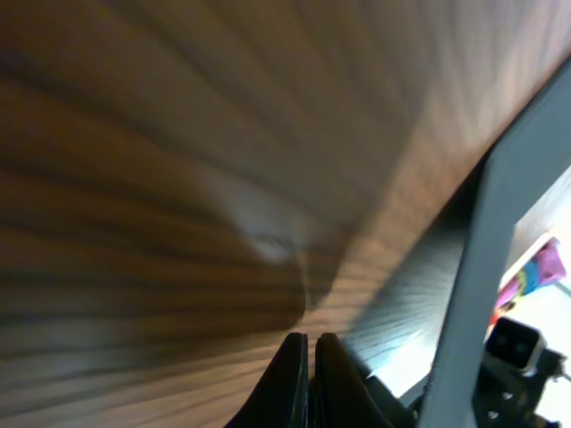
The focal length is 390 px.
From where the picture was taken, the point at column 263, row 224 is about 64 mm away.
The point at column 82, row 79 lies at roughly 33 mm from the camera.
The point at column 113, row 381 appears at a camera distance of 66 mm.
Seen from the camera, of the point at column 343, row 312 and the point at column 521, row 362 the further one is the point at column 521, row 362.
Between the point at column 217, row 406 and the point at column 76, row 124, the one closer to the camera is the point at column 76, row 124.
